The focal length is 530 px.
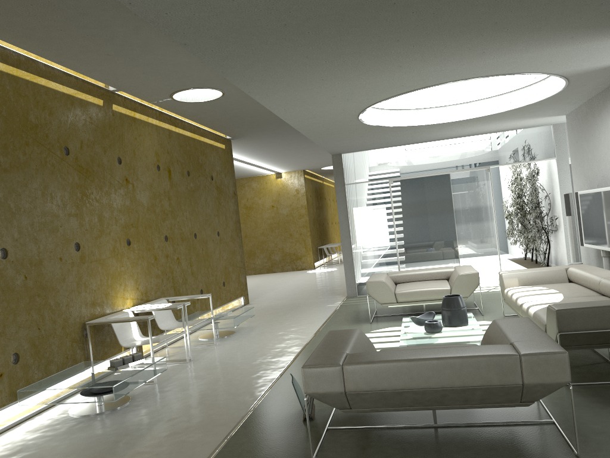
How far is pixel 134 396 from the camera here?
4911mm

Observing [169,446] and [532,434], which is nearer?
[532,434]

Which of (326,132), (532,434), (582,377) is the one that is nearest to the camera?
(532,434)

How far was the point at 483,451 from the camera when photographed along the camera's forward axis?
3027mm

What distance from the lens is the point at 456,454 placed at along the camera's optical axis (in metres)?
3.03

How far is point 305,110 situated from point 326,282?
7404mm

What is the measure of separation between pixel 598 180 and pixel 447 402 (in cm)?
547

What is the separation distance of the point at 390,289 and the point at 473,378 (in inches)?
164

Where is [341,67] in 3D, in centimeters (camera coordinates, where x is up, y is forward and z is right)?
(137, 447, 31)

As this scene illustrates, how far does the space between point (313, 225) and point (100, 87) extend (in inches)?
481

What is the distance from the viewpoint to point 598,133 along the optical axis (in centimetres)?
702

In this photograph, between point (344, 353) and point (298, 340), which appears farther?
point (298, 340)

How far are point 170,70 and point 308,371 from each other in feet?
13.5

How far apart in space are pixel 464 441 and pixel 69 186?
14.6ft

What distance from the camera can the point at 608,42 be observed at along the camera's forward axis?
15.2ft

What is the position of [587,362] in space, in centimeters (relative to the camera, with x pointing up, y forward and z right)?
(-112, 444, 237)

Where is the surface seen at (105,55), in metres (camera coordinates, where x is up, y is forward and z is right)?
(1.72, 5.24, -1.98)

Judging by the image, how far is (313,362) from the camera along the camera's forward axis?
3158 millimetres

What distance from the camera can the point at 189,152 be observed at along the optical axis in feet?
28.1

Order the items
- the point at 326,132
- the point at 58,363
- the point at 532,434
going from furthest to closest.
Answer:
1. the point at 326,132
2. the point at 58,363
3. the point at 532,434

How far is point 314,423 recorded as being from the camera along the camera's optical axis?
375cm

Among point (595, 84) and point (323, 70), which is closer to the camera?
point (323, 70)

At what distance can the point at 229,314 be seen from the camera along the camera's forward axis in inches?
289
